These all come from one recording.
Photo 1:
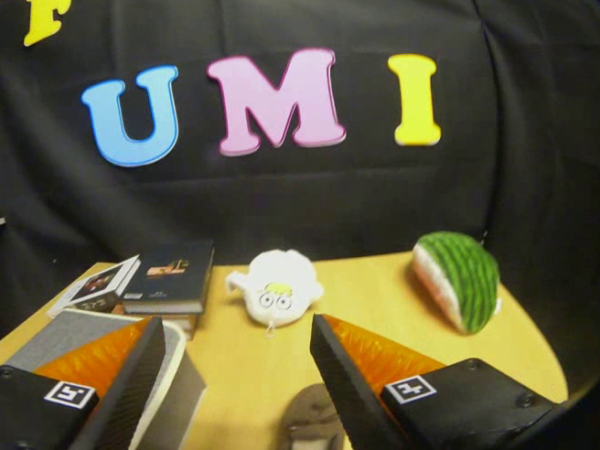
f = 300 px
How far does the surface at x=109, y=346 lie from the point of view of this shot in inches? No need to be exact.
From the lens, the surface at x=109, y=346 is about 4 inches away.
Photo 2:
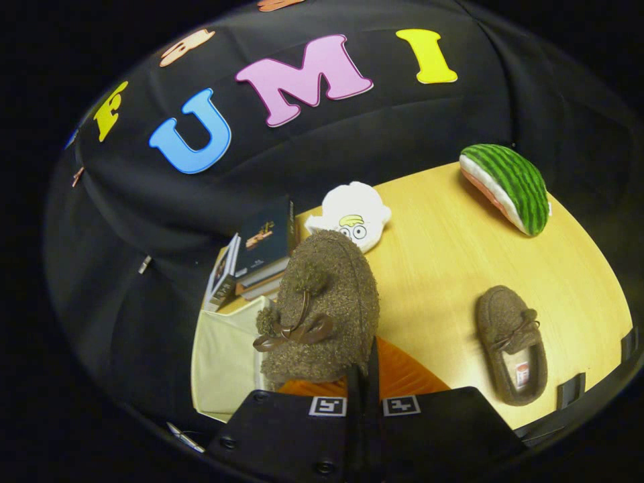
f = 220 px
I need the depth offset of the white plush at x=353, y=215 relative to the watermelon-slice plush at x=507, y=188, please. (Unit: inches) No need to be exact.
The camera's distance to the white plush at x=353, y=215 is greater than its distance to the watermelon-slice plush at x=507, y=188 by 6 inches.
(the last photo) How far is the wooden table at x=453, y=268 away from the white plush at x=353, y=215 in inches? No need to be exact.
The distance of the wooden table at x=453, y=268 from the white plush at x=353, y=215 is about 9 inches.
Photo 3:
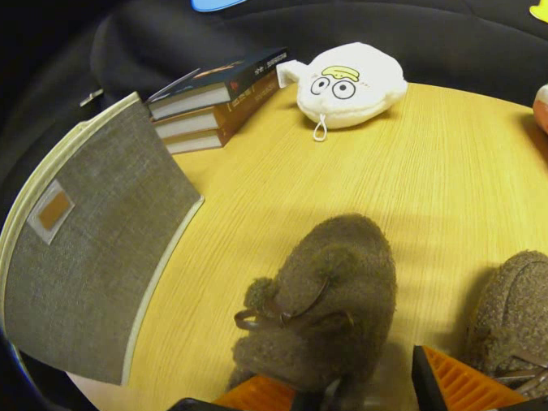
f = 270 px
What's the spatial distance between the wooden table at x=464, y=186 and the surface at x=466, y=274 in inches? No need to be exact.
As the crow flies, the wooden table at x=464, y=186 to the surface at x=466, y=274 is 5 inches.
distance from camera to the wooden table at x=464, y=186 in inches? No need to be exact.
The wooden table at x=464, y=186 sits 9 inches from the camera.
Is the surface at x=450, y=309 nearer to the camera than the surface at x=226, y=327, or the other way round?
In this photo, of the surface at x=226, y=327 and the surface at x=450, y=309, the one closer to the camera is the surface at x=450, y=309.
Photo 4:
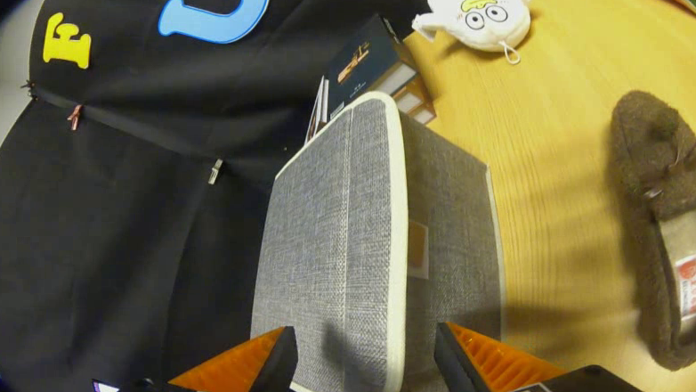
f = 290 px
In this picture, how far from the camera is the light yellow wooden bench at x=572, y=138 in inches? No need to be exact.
Relative to the camera, the light yellow wooden bench at x=572, y=138 sits at a depth of 9 inches.
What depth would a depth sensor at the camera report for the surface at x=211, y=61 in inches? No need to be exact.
The estimated depth of the surface at x=211, y=61 from the camera is 28 inches.
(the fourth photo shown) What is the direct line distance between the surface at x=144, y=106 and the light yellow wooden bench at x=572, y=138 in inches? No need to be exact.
Between the surface at x=144, y=106 and the light yellow wooden bench at x=572, y=138, the distance is 45 inches.
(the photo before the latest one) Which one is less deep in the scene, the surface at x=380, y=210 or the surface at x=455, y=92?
The nearer to the camera, of the surface at x=380, y=210 and the surface at x=455, y=92, is the surface at x=380, y=210.
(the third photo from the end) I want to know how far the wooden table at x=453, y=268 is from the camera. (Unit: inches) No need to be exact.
From the lens, the wooden table at x=453, y=268 is about 14 inches away.
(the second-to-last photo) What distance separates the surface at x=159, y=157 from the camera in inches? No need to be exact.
Measured from the camera, the surface at x=159, y=157 is 10 inches away.
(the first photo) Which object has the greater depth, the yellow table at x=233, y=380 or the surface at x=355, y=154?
Comparing the surface at x=355, y=154 and the yellow table at x=233, y=380, the more distant object is the surface at x=355, y=154.
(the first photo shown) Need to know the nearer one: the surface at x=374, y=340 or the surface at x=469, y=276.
Between the surface at x=374, y=340 and the surface at x=469, y=276, the one that comes first in depth is the surface at x=374, y=340.
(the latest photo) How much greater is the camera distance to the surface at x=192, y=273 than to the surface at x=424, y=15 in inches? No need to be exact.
With the surface at x=424, y=15 set to zero depth, the surface at x=192, y=273 sits at 20 inches.
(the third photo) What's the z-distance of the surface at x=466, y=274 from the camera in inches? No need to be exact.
Relative to the camera, the surface at x=466, y=274 sits at a depth of 6 inches.
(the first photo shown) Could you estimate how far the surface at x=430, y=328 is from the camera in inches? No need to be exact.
The camera's distance to the surface at x=430, y=328 comes out to 20 inches.
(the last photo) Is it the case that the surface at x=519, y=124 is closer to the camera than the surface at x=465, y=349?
no
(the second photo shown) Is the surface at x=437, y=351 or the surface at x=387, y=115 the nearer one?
For the surface at x=437, y=351 versus the surface at x=387, y=115, closer to the camera is the surface at x=437, y=351.
